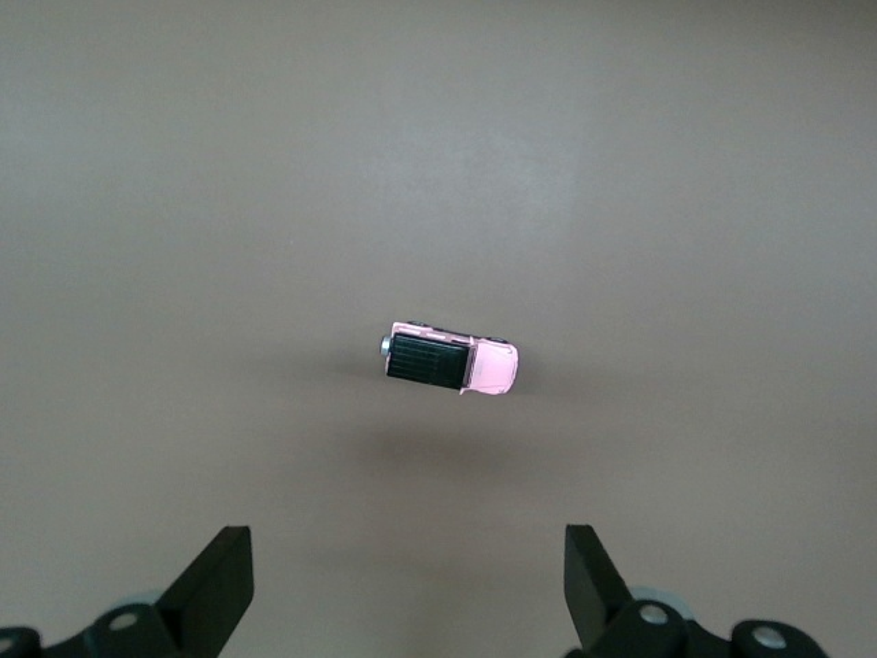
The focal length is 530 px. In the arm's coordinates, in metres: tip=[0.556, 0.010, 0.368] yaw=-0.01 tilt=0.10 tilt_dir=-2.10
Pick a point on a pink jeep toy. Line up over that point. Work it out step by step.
Pink jeep toy: pixel (428, 355)
Where the gripper would land: (447, 345)
Error right in the image ≈ -0.017 m
Error up in the image ≈ -0.009 m
Image right, in the arm's axes = (cos(yaw), sin(yaw)) = (cos(-0.01), sin(-0.01)) = (1.000, -0.010)
Image up, in the arm's axes = (-sin(yaw), cos(yaw)) = (0.010, 1.000)
Move = error right × image right + error up × image up = -0.017 × (1.000, -0.010) + (-0.009) × (0.010, 1.000) = (-0.017, -0.009) m
New position = tip + move = (0.556, 0.010) + (-0.017, -0.009) = (0.539, 0.001) m
Length of the move = √((-0.017)² + (-0.009)²) = 0.019 m
Lined up before moving (within 0.02 m)? 0.019 < 0.02, so yes
